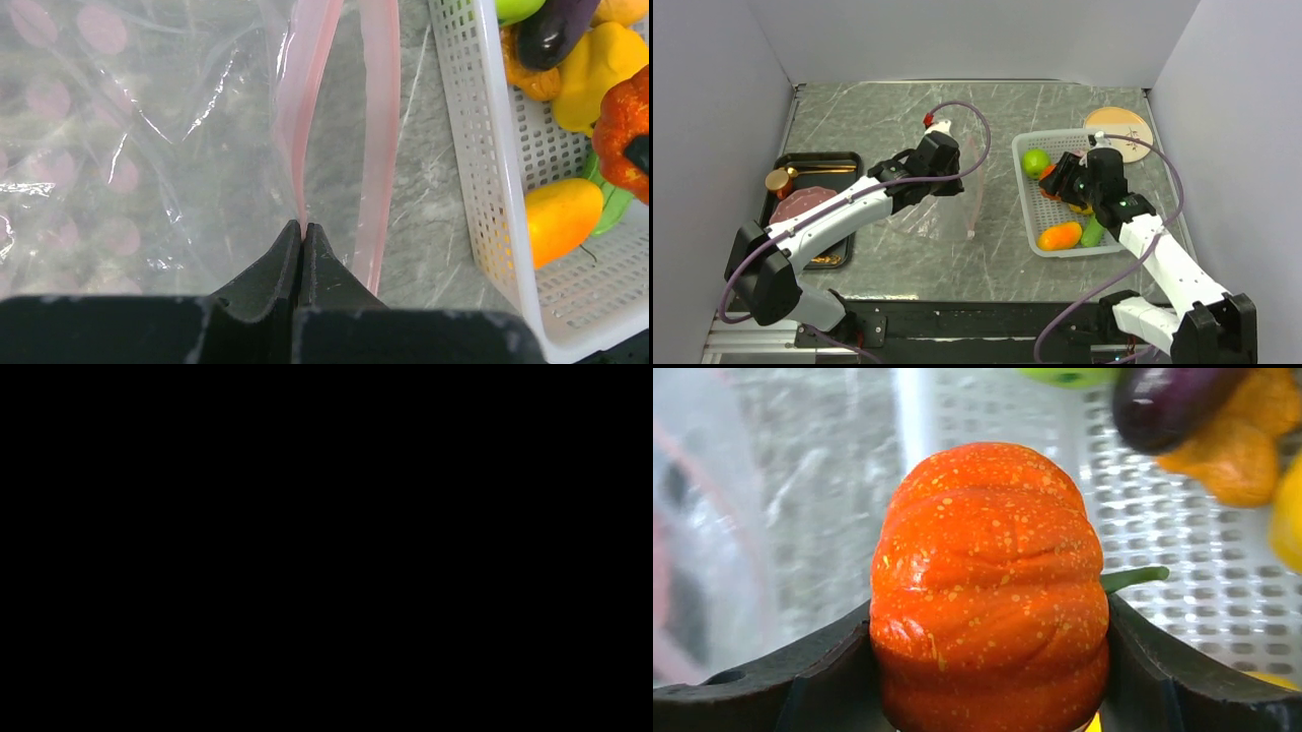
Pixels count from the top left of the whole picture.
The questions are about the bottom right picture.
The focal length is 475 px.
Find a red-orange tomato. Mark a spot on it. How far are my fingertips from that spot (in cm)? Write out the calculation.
Where the fingertips would meet: at (1000, 593), depth ≈ 14.9 cm
Red-orange tomato: at (990, 597), depth ≈ 9.4 cm
Forward = object depth - fingertip depth = 9.4 - 14.9 = -5.5 cm
Right of the fingertips ≈ 0.0 cm
Down from the fingertips ≈ -0.6 cm
Distance = √(forward² + right² + down²) = √((-5.5)² + 0.0² + (-0.6)²) = 5.5 cm
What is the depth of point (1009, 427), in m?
0.245
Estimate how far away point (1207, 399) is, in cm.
18.1
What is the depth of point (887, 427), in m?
0.359
